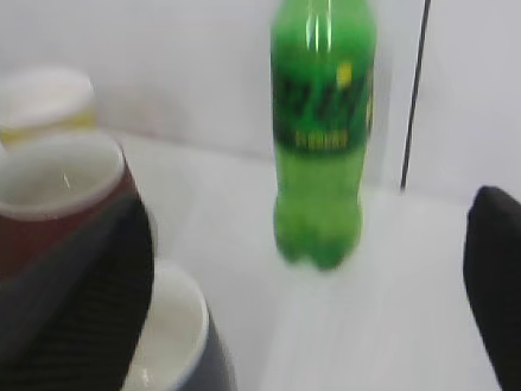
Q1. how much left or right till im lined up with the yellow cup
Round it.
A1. Just about 23 cm left.

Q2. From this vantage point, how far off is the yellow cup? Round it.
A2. Estimated at 49 cm.

